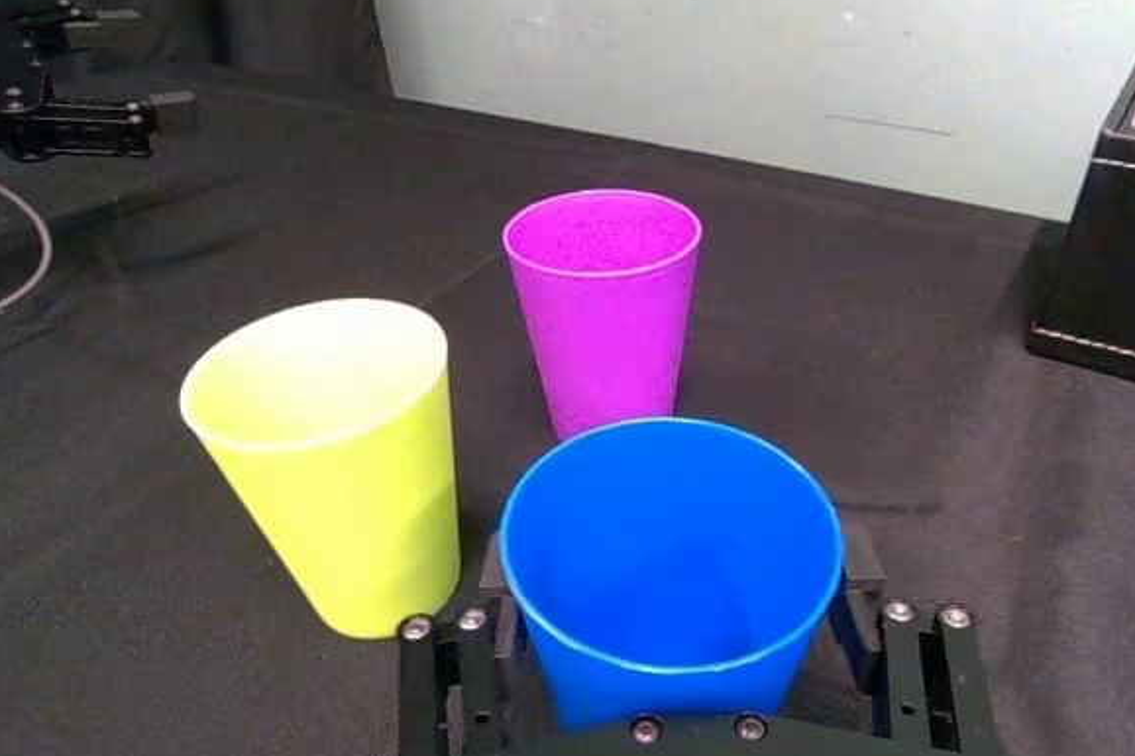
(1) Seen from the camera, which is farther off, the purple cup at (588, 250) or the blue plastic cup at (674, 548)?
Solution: purple cup
